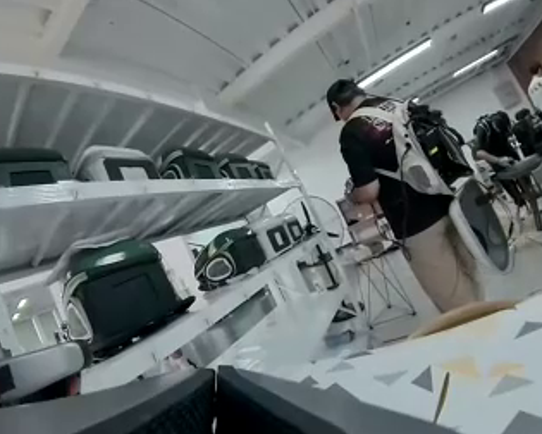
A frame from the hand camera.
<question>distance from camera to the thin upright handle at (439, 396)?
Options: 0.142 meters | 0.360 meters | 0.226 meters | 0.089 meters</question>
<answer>0.360 meters</answer>
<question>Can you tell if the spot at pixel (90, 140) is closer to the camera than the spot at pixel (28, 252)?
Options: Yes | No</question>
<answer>No</answer>
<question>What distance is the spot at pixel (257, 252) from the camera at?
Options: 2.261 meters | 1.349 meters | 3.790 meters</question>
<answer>1.349 meters</answer>
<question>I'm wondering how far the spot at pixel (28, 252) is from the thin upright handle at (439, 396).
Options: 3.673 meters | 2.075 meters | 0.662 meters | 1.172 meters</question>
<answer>1.172 meters</answer>
